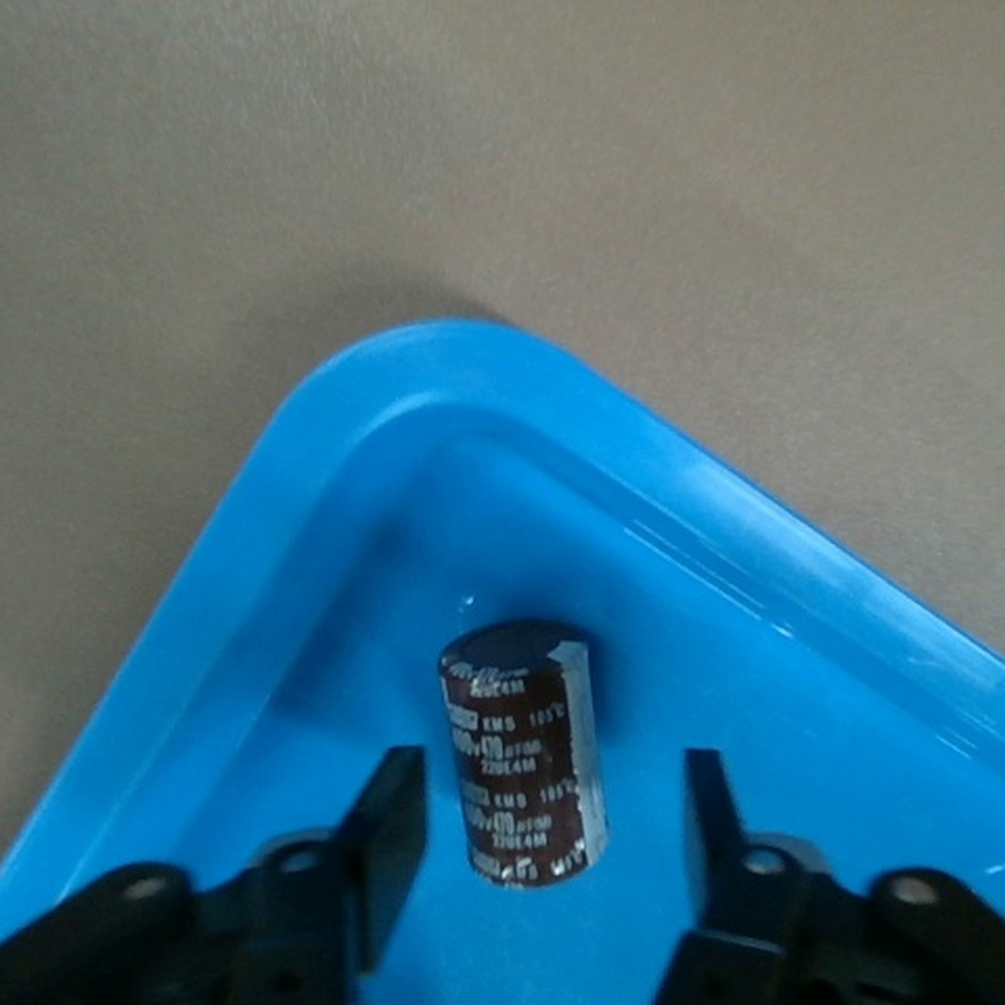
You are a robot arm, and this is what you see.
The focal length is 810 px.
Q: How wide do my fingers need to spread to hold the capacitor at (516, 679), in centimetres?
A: 2.6 centimetres
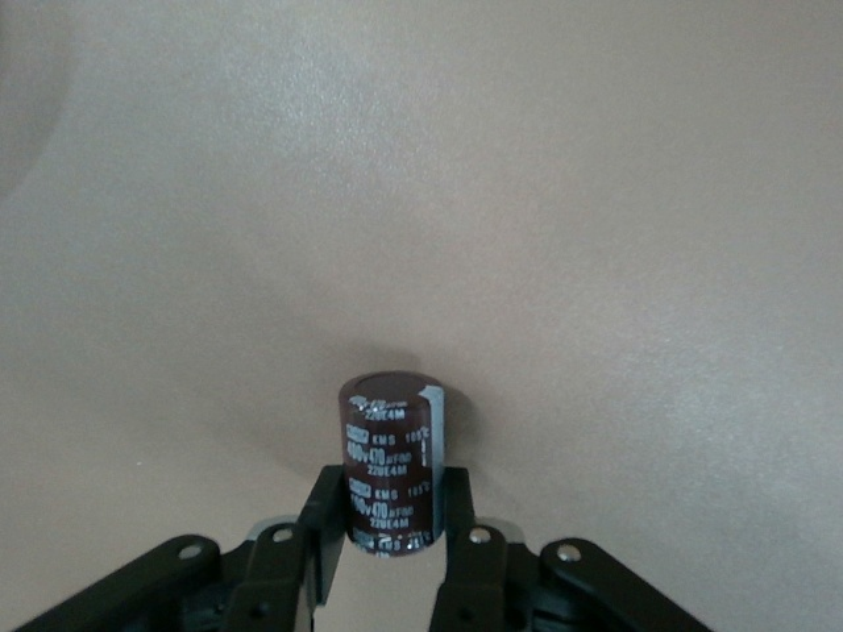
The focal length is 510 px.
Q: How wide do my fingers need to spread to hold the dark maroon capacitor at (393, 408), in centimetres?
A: 2.8 centimetres
